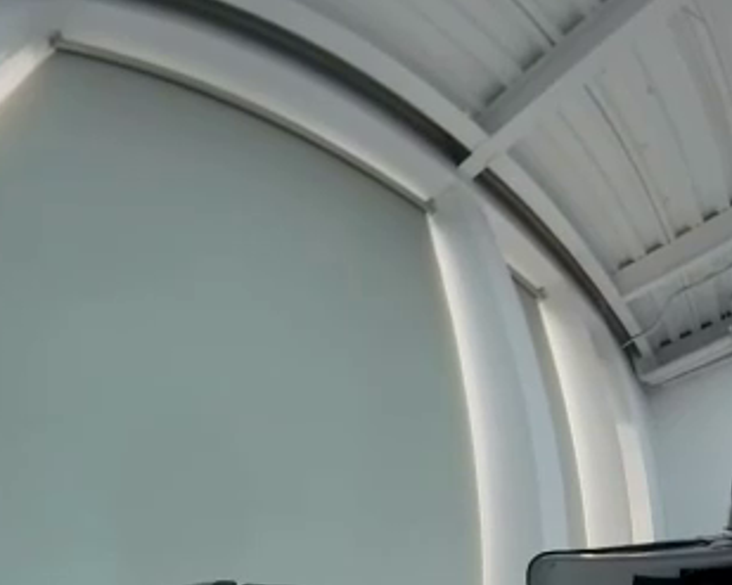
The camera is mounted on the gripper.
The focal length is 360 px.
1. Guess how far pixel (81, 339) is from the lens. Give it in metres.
0.447 metres
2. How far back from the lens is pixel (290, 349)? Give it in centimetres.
73.5 centimetres
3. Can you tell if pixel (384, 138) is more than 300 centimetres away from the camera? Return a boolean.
false
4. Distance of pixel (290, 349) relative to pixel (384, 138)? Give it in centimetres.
101.9 centimetres
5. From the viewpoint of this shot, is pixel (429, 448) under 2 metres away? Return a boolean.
true
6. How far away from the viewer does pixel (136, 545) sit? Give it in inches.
13.1 inches
